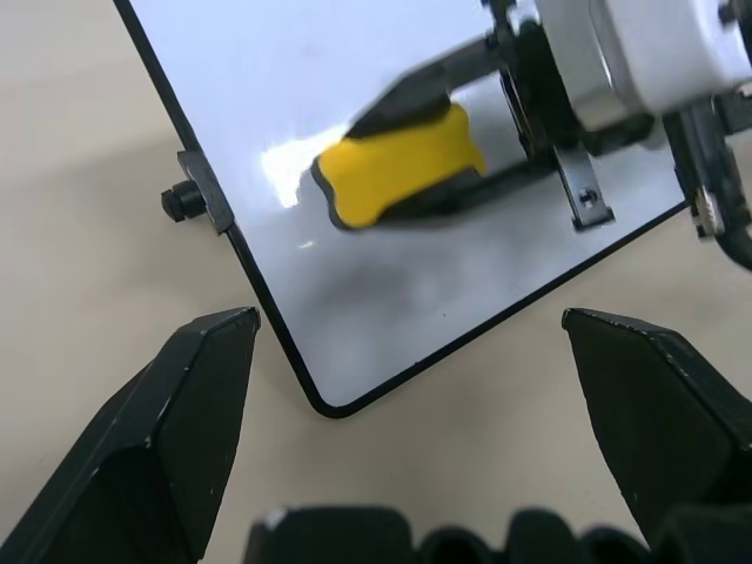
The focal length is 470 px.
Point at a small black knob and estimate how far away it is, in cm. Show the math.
Position in the image: (183, 202)
Opposite edges: (164, 211), (200, 193)
Apparent size = sqrt((200 - 164)**2 + (211 - 193)**2) = 40 px
Physical size ~ 1.4 cm
Depth = focal length * physical size / apparent size = 470 * 1.4 / 40 = 16.4 cm
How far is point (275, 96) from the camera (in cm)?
17.8
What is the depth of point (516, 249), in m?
0.225
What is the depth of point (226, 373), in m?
0.083
